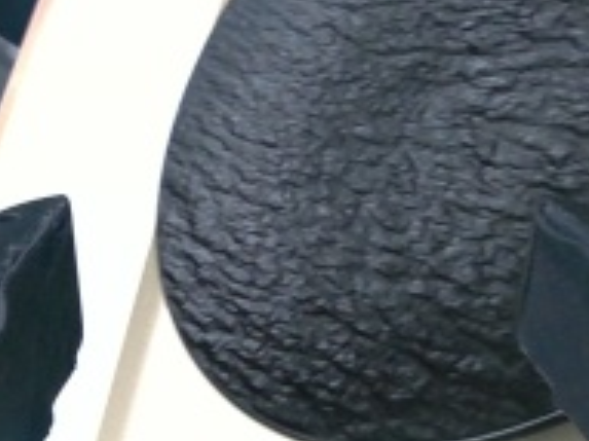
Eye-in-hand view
1. Is it the case that the point at (399, 427) lies farther from the camera than the point at (390, 137)?
no
2. If I'm looking through this camera, how far away is the point at (528, 387)?
5.3 inches
3. Farther one, the point at (507, 57) or the point at (208, 195)?
the point at (208, 195)
4. Taking 10 inches as the threshold, is the point at (482, 300) beyond it from the camera?
no
